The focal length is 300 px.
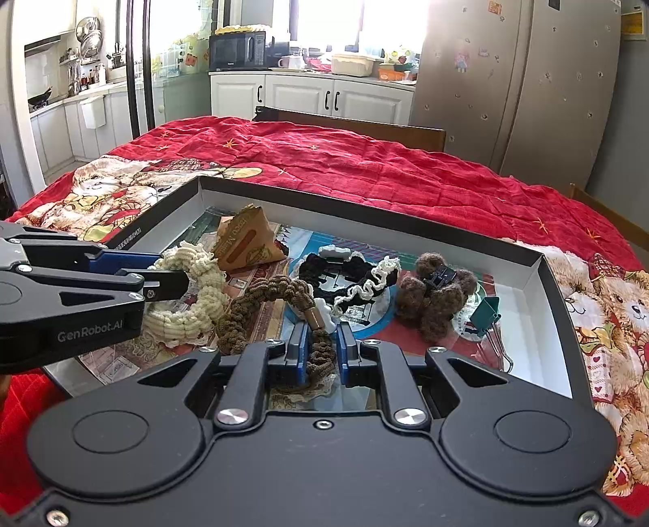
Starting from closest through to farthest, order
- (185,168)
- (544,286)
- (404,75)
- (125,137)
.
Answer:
1. (544,286)
2. (185,168)
3. (404,75)
4. (125,137)

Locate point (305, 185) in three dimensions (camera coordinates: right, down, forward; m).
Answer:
(-0.020, -0.079, 0.340)

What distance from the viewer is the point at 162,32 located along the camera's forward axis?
1336 mm

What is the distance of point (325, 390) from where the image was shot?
14.0 centimetres

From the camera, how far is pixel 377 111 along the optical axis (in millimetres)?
1542

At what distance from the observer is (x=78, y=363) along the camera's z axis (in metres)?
0.131

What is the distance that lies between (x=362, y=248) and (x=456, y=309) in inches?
3.90

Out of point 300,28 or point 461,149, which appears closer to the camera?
point 461,149

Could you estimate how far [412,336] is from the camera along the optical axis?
18.1 cm

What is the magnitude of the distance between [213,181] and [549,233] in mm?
401

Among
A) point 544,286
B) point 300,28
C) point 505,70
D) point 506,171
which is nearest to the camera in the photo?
point 544,286

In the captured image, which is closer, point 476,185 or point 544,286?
point 544,286

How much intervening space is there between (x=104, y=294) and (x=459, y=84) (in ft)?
4.397

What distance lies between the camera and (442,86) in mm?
1053

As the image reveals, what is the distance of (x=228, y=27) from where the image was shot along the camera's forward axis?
60.33 inches

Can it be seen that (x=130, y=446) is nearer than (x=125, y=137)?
Yes

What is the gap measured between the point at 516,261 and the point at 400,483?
23.6cm

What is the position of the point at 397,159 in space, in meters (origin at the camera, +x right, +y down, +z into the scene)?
(0.114, -0.145, 0.436)

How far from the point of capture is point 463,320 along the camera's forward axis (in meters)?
0.190

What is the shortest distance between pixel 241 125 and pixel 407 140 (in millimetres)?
359

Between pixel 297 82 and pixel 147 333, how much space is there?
1.792 meters

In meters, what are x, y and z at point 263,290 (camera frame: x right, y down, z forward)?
(-0.032, 0.019, 0.161)

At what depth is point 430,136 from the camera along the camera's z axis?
1.962 feet
